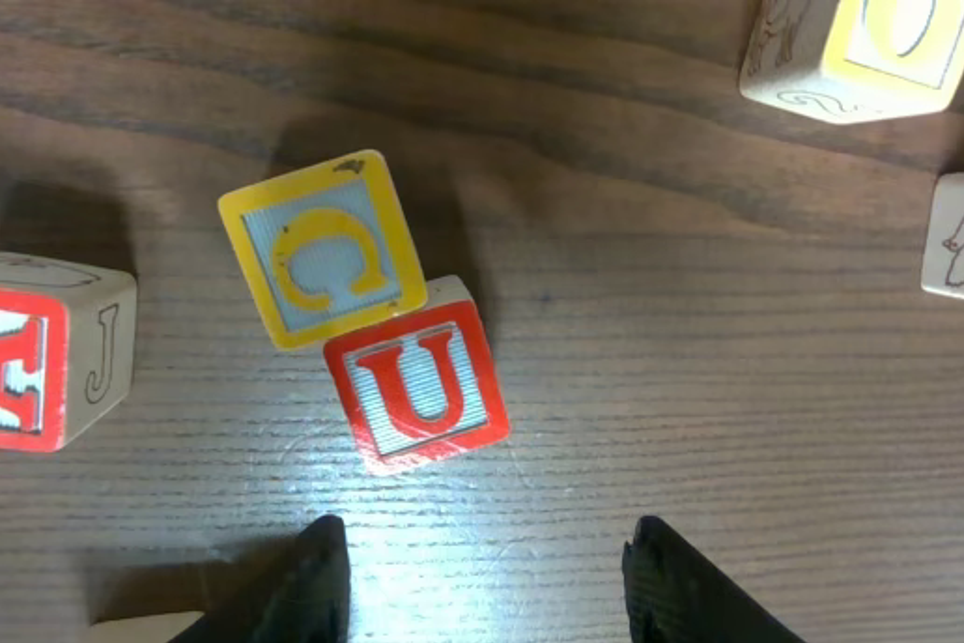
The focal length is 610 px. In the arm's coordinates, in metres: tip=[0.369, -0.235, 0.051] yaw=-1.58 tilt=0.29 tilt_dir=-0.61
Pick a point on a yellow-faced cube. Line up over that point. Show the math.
Yellow-faced cube: at (854, 62)
Where the gripper would land: (441, 423)
Gap right in the picture ≈ 0.074 m
Gap up in the picture ≈ 0.080 m
Picture right, in the arm's axes = (cos(yaw), sin(yaw)) = (cos(-1.58), sin(-1.58)) = (-0.009, -1.000)
Picture up, in the arm's axes = (-sin(yaw), cos(yaw)) = (1.000, -0.009)
Move = gap right × picture right + gap up × picture up = 0.074 × (-0.009, -1.000) + 0.080 × (1.000, -0.009) = (0.079, -0.075) m
Target = tip + move = (0.369, -0.235) + (0.079, -0.075) = (0.448, -0.310) m
Distance to move = √(0.079² + (-0.075)²) = 0.109 m
Lined up before the move (within 0.02 m)? 0.109 ≥ 0.02, so no
